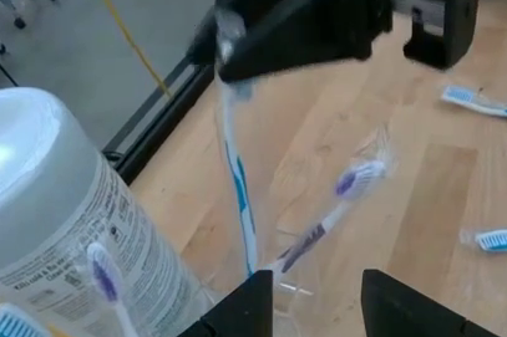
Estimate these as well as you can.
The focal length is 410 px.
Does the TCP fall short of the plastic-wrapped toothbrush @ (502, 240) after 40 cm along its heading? nope
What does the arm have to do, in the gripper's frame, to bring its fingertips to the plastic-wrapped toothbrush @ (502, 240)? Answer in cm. right 17.0, down 7.6 and forward 20.0
